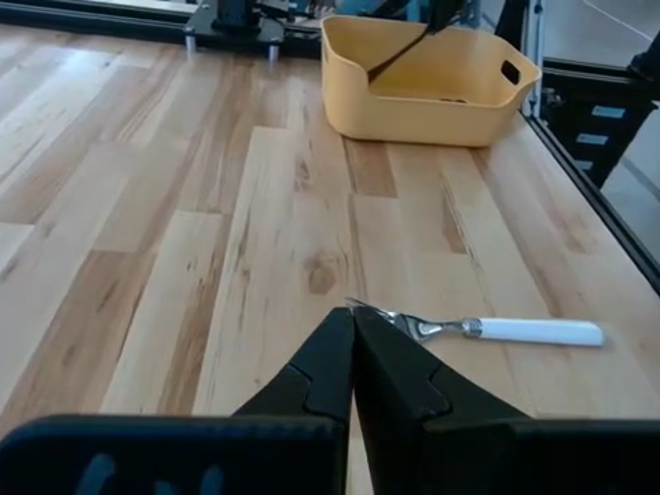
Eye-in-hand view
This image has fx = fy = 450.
Work out which of point <114, 29> and point <234, 365> is closer to the camera. point <234, 365>
Quick check: how far is point <616, 128> from point <279, 182>? approx. 55.9 centimeters
Tell me how far into the scene point <373, 200> sits, measured from the camera. approx. 37.5 centimeters
How distant is point <341, 242> from point <234, 365>? approx. 12.7 centimeters
Point <65, 381> is how far from the camera? approx. 21.7 centimeters
Point <279, 182> — depth? approx. 37.6 centimeters
Is the camera closer to point <616, 128> than to point <341, 242>? no
How far from point <65, 381> is point <373, 200>? approx. 25.4 centimeters
